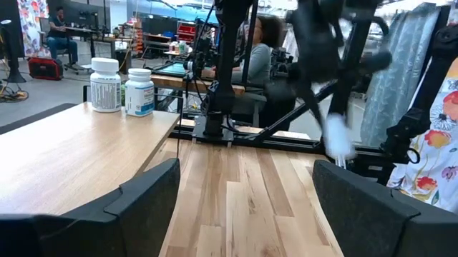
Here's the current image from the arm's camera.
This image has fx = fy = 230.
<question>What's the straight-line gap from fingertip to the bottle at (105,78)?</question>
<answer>Looks like 376 mm.</answer>
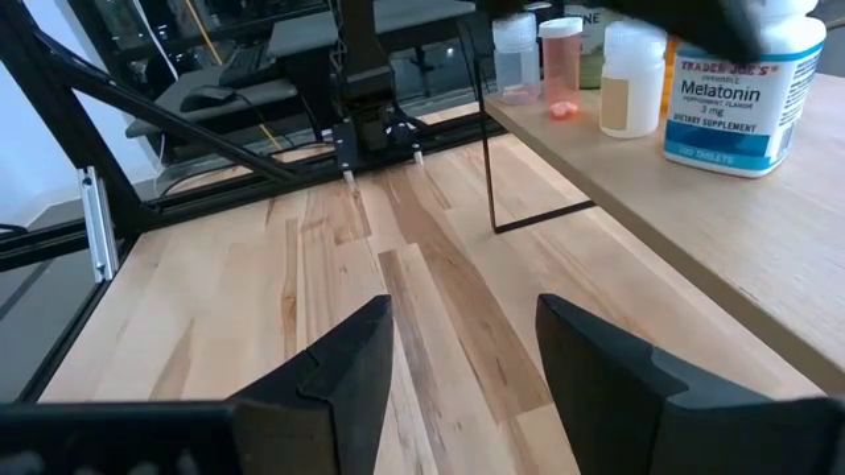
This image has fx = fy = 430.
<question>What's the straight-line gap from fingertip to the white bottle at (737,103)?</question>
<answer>Looks like 167 mm.</answer>
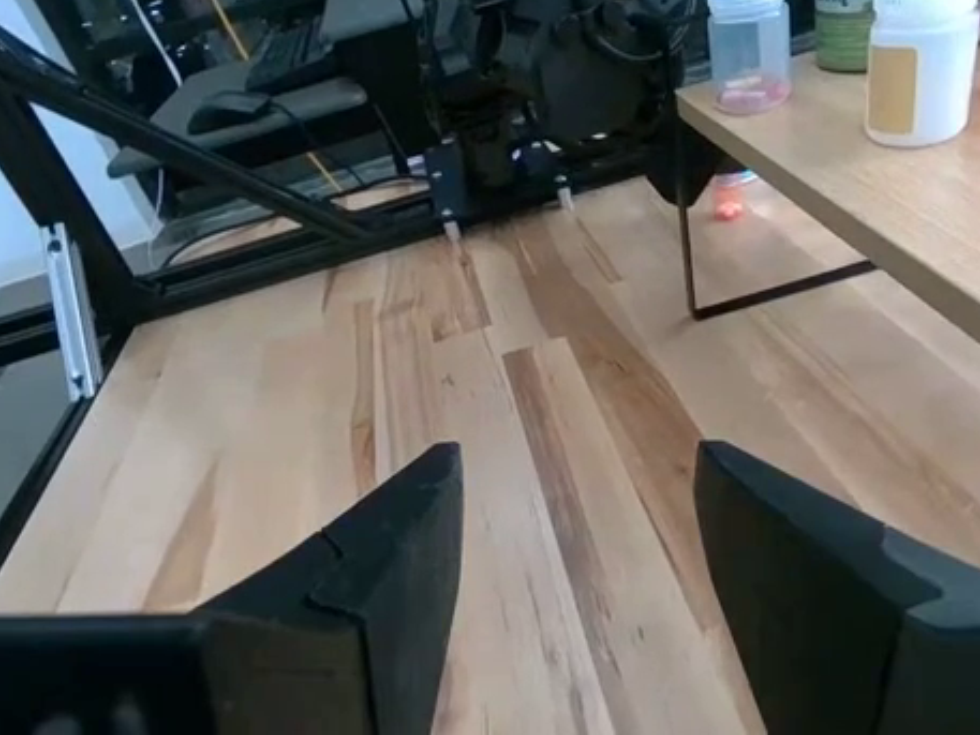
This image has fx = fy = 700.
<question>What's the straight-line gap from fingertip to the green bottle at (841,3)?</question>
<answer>Looks like 285 mm.</answer>
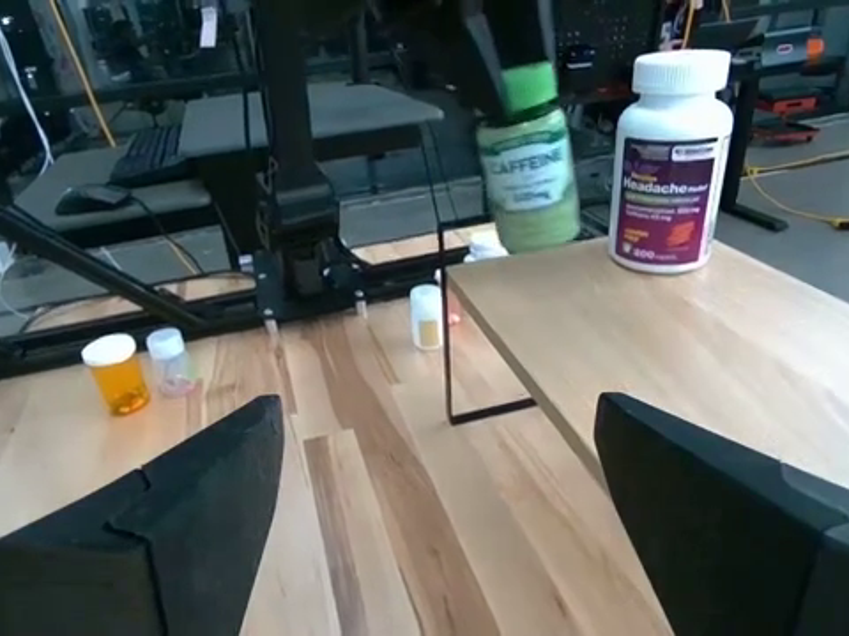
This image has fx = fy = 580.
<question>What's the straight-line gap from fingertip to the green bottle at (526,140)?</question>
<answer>Looks like 270 mm.</answer>
